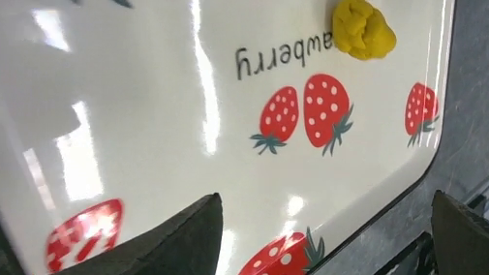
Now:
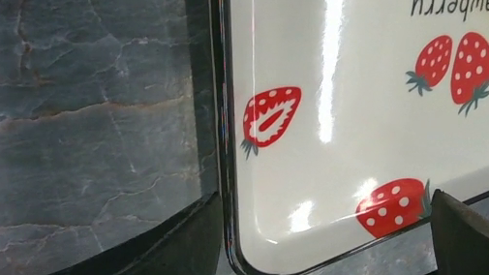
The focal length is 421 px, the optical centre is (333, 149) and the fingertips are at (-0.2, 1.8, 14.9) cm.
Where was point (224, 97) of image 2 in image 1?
[5, 261]
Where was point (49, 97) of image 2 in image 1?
out of view
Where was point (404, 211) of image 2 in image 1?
[288, 269]
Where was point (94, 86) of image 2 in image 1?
out of view
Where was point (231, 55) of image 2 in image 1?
out of view
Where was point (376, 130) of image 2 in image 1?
[232, 204]
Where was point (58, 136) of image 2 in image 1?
out of view
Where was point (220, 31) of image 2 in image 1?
out of view
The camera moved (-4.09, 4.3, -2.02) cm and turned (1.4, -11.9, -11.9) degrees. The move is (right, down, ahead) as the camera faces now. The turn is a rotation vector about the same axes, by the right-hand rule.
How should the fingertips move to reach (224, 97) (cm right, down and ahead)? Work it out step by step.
In image 1: (5, 261)
Lens distortion: small
Corrected for the turn = (5, 261) rotated by (-1.4, 11.9, 11.9) degrees = (112, 204)
Disparity in x = 112 - 224 = -112 px
Pixels from centre = 112 - 333 = -221 px
Depth = (focal length * move right - pixels from centre * move ahead) / disparity = (421 * (-4.09) - (-221) * (-2.02)) / (-112) = (-1721.89 - 446.42) / (-112) = -2168.31 / (-112) = 19.4 cm
Right of the camera = (x - centre x) * depth / focal length = (224 - 333) * 19.4 / 421 = -5.0 cm
Down from the camera = (y - centre y) * depth / focal length = (97 - 149) * 19.4 / 421 = -2.4 cm
Offset = (right, down, depth) - fingertips = (-5.0, -2.4, 19.4) - (-0.2, 1.8, 14.9) = (-4.8, -4.2, 4.5) cm
Between the fingers? no
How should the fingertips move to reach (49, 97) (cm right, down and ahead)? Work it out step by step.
In image 1: out of view, so can't triangulate
Depth by eye ~ 16.3 cm
Right of the camera = (x - centre x) * depth / focal length = (49 - 333) * 16.3 / 421 = -11.0 cm
Down from the camera = (y - centre y) * depth / focal length = (97 - 149) * 16.3 / 421 = -2.0 cm
Offset = (right, down, depth) - fingertips = (-11.0, -2.0, 16.3) - (-0.2, 1.8, 14.9) = (-10.8, -3.8, 1.4) cm
Between the fingers? no
